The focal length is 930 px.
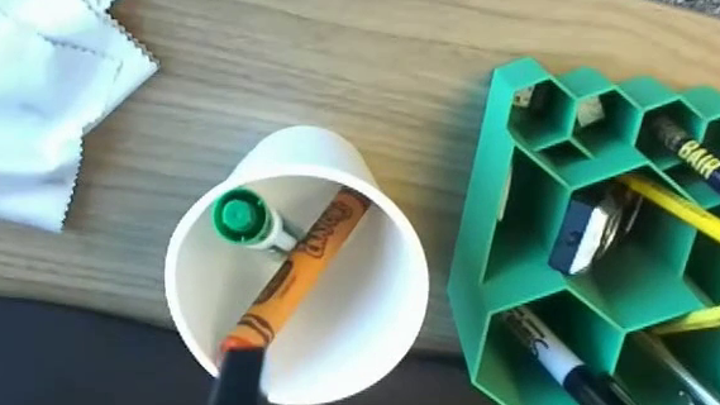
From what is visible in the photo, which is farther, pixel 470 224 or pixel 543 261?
pixel 470 224

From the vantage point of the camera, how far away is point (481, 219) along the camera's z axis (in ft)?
1.247

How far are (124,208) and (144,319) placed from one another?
0.181ft

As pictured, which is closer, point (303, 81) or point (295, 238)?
point (295, 238)

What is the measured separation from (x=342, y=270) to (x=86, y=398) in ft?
0.451

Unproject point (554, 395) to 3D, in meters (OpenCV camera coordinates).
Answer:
(0.077, 0.077, 0.364)

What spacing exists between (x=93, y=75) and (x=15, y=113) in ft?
0.123

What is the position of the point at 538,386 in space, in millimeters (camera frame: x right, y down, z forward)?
(72, 74, 370)

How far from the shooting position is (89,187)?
0.417 meters

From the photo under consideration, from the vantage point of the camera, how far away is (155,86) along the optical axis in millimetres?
404

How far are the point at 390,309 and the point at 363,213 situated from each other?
0.057 metres

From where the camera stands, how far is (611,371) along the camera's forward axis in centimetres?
35.1

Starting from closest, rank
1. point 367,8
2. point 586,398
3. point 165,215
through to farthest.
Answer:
point 586,398 < point 367,8 < point 165,215

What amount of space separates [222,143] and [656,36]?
19.1 cm

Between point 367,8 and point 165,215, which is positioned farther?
point 165,215

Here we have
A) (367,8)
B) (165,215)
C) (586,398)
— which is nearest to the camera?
(586,398)

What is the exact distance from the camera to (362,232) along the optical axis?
399 mm

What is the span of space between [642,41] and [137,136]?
221 mm

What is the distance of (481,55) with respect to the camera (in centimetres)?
40.2

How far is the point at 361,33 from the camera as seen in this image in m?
0.398

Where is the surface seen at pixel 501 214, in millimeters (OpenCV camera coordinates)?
(55, 5, 364)

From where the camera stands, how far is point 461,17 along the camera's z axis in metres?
0.397

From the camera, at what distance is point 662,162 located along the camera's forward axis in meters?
0.376
